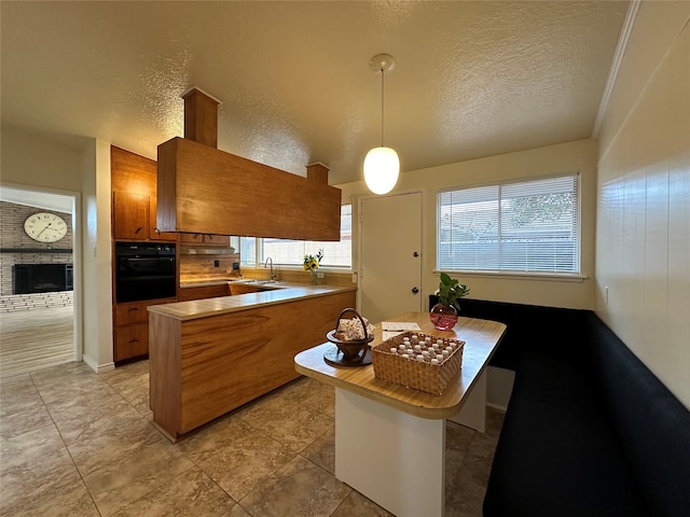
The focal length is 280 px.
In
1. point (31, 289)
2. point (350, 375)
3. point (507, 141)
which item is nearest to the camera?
point (350, 375)

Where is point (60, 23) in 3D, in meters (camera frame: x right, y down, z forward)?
(-1.41, -1.17, 1.39)

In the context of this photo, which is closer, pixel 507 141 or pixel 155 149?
pixel 507 141

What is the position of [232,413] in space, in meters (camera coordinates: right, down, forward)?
(-0.93, 1.28, 2.32)

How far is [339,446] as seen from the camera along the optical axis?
161 cm

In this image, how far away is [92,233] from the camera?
313 cm

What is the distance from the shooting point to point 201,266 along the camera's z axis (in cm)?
475

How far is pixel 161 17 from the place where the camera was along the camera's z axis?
1.35m

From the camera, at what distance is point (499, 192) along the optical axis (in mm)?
2945

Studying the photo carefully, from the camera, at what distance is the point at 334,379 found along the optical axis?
48.0 inches

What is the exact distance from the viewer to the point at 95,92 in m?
1.98

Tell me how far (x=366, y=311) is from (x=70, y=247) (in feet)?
26.1

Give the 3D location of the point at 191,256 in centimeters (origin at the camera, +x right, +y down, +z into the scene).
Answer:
(-253, -3, 463)

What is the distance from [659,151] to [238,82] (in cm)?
219

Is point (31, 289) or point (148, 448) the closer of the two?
point (148, 448)

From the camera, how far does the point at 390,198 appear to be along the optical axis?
3641mm

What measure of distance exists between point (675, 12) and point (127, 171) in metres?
4.29

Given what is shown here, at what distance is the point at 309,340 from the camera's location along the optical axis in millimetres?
3012

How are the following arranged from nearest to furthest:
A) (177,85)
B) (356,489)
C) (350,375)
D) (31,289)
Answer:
(350,375) → (356,489) → (177,85) → (31,289)

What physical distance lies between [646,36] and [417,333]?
1648 millimetres

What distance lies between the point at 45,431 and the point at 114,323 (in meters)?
1.28

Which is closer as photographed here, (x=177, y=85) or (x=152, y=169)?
(x=177, y=85)

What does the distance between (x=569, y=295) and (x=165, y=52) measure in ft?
11.7
